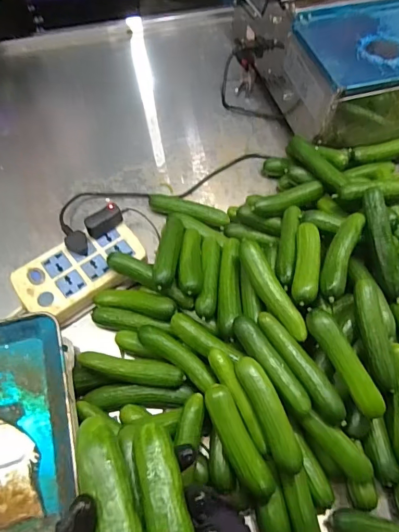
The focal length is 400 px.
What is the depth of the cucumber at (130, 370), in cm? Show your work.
Edges: (77, 361), (185, 376)
Real size ≈ 13.4 cm
Apparent size = √((185 - 77)² + (376 - 361)²) = 109 px
Distance = focal length · real size / apparent size = 400 · 13.4 / 109 = 49.2 cm
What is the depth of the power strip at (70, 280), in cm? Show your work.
Edges: (23, 308), (139, 239)
Real size ≈ 19.8 cm
Apparent size = √((139 - 23)² + (308 - 239)²) = 135 px
Distance = focal length · real size / apparent size = 400 · 19.8 / 135 = 58.7 cm
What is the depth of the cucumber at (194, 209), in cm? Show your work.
Edges: (148, 200), (230, 220)
Real size ≈ 13.7 cm
Apparent size = √((230 - 148)² + (220 - 200)²) = 84 px
Distance = focal length · real size / apparent size = 400 · 13.7 / 84 = 65.2 cm
